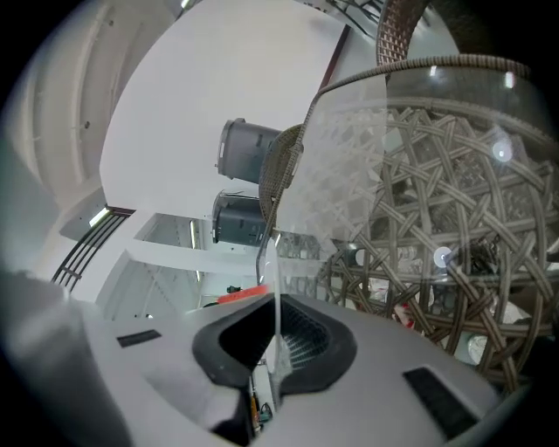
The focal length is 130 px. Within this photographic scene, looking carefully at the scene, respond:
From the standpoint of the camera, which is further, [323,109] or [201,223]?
[201,223]

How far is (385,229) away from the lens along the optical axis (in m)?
0.111

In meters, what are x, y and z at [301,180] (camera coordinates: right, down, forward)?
(0.048, -0.105, 0.286)

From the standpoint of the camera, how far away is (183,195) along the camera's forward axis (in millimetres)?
1718

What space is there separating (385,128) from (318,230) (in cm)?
17.0

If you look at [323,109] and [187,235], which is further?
[187,235]

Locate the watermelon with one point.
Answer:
(238, 297)

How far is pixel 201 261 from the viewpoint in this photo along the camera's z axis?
4.863 feet

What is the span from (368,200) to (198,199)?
218.7 cm

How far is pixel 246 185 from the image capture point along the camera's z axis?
1847 millimetres

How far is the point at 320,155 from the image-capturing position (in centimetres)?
22.6

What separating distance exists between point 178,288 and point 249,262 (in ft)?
10.957

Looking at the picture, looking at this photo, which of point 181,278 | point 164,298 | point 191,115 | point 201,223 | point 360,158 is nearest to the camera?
point 360,158

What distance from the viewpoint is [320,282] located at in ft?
0.570

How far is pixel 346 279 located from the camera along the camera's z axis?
143 millimetres

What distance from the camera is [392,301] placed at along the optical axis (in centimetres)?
8.7

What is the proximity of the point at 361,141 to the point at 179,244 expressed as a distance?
456.1 cm

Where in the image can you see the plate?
[278, 287]

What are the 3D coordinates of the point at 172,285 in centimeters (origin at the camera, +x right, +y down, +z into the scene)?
(-294.9, 161.8, 284.8)
